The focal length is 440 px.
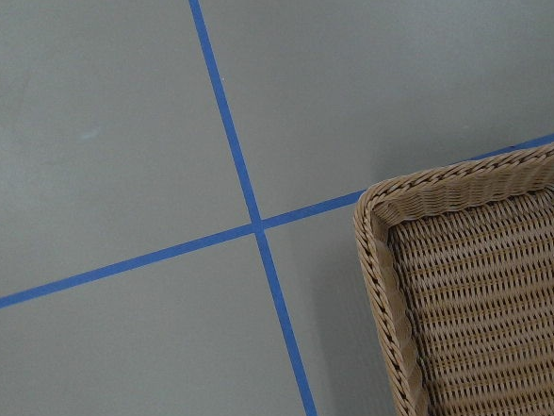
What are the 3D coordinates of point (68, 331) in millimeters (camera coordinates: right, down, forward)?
(-208, 123, 437)

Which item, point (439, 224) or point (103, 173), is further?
point (103, 173)

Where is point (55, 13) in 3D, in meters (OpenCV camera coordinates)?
(-0.246, -0.215, 0.486)

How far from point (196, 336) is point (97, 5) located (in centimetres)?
37.3

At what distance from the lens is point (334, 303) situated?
426mm

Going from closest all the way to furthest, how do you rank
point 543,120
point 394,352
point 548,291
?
point 394,352, point 548,291, point 543,120

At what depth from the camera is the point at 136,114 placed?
1.524 feet

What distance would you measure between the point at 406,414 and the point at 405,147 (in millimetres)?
248

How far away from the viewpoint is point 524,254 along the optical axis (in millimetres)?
403

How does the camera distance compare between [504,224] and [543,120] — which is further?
[543,120]

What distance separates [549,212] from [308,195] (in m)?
0.227

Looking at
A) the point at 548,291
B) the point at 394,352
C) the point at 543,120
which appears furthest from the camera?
the point at 543,120

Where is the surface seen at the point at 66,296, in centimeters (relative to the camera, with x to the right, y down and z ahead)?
(-21.3, 8.9, 44.2)

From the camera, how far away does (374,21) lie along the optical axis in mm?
465

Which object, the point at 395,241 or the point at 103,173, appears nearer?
the point at 395,241

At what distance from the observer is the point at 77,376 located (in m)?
0.430

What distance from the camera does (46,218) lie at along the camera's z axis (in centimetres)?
45.4

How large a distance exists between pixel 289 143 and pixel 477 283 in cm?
22.4

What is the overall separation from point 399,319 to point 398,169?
0.151 m

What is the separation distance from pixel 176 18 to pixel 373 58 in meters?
0.217

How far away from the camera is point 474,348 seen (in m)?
0.395

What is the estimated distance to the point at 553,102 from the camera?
442 millimetres

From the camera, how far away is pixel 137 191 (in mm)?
453
